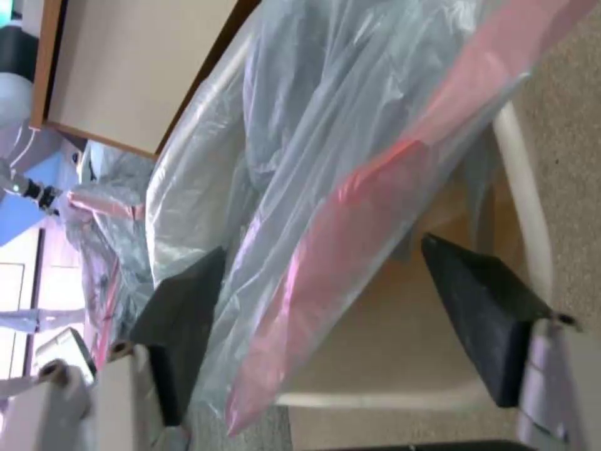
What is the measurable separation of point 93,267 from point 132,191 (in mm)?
361

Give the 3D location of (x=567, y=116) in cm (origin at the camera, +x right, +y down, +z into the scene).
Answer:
(32.1, -9.8, 35.8)

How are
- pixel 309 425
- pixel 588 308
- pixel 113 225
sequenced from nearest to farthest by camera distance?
1. pixel 588 308
2. pixel 309 425
3. pixel 113 225

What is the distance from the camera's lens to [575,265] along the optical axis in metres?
0.343

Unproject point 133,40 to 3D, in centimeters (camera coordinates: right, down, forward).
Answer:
(-20.8, -17.5, 37.8)

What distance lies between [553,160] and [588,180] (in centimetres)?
3.7

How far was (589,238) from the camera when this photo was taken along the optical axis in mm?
337

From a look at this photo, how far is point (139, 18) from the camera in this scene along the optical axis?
1.182ft

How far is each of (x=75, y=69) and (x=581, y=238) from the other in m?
0.628

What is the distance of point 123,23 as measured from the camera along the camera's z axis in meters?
0.358

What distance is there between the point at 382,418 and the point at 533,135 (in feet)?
1.221

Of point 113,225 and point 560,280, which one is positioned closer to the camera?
point 560,280

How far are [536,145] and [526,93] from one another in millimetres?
54

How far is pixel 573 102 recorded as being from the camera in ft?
1.166

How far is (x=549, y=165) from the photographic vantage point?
366 millimetres

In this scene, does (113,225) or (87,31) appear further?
(113,225)

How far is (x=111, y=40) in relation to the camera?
1.212ft

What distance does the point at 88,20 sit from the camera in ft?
1.129

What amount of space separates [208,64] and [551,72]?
454mm

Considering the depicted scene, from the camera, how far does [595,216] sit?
0.335m

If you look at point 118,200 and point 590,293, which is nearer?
point 590,293

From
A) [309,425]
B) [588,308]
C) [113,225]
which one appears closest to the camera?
[588,308]

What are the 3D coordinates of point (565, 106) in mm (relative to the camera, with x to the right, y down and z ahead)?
(320, -108, 360)
